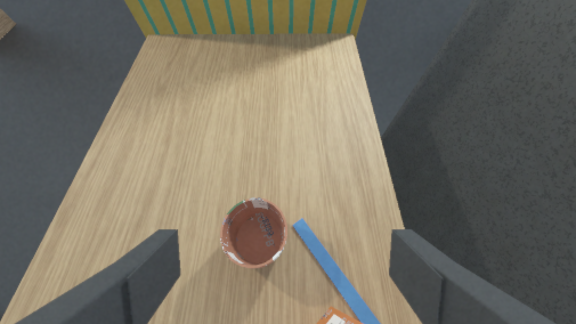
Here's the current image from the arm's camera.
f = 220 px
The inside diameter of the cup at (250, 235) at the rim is 0.080 metres.
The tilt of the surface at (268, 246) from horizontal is 0 degrees.
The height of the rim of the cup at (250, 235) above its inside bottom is 0.062 metres.
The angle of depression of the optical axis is 62 degrees.
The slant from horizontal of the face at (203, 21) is 90 degrees.
